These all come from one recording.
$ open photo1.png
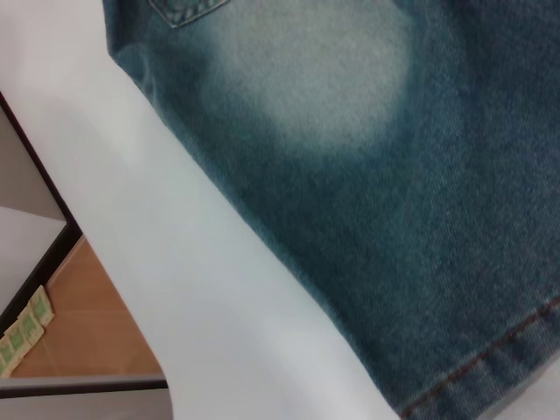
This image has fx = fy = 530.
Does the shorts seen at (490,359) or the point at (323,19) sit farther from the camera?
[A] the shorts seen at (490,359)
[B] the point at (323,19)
B
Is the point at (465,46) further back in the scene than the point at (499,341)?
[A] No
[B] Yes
B
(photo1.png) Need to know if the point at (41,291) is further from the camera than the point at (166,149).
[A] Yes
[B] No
A
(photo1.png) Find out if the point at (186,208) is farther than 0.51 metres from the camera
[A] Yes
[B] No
B
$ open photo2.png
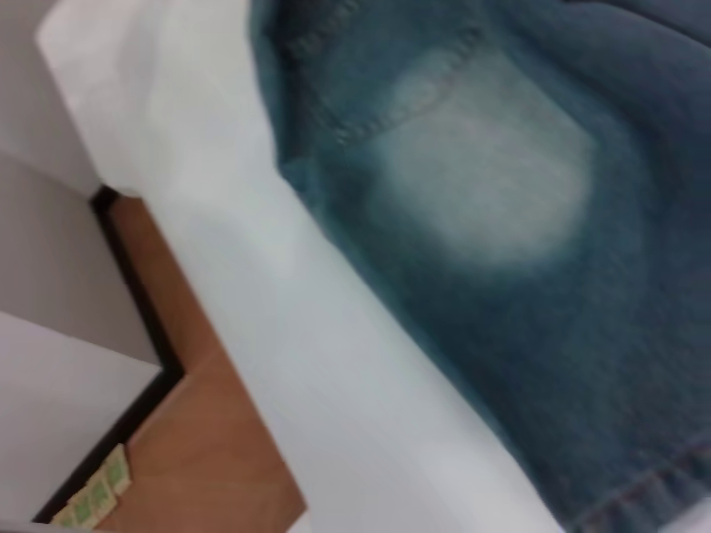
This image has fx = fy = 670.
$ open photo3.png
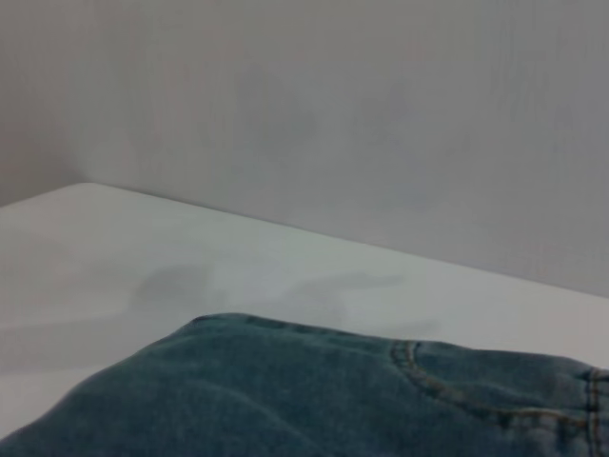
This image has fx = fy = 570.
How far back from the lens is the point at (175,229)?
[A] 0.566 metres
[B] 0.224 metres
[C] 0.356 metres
A
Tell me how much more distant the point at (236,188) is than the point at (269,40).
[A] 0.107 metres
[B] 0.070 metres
A
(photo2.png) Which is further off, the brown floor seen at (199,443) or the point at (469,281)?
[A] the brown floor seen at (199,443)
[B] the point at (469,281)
A
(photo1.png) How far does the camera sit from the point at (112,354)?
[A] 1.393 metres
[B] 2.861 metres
A
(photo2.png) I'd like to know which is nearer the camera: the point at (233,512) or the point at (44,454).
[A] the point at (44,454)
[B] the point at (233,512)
B
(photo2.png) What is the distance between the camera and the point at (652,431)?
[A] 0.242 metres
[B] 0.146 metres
A
